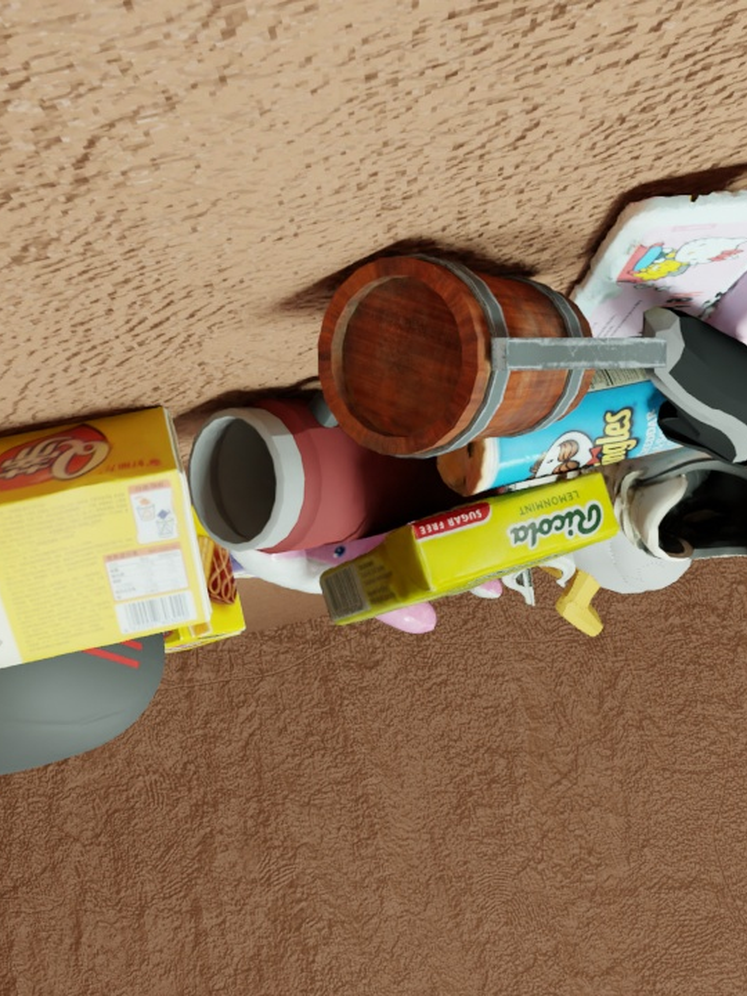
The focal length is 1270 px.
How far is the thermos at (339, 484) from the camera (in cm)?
73.5
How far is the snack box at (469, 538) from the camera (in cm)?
74.5
